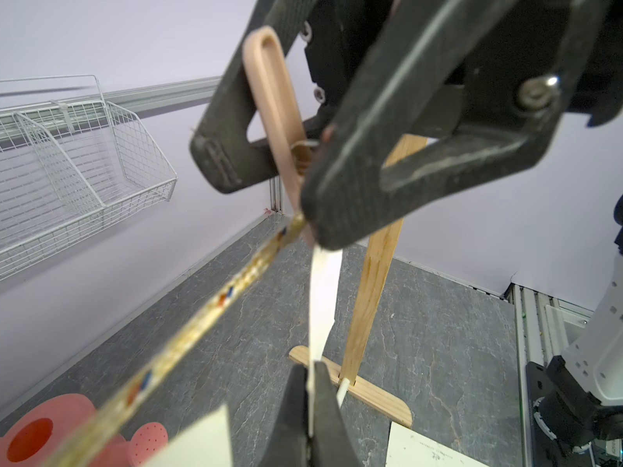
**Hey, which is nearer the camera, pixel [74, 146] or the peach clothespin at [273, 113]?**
peach clothespin at [273, 113]

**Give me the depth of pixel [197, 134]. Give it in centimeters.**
7.9

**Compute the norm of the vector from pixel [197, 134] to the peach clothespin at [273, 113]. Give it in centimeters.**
2.5

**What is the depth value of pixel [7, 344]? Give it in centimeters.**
40.6

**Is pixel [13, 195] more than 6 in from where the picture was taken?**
Yep.

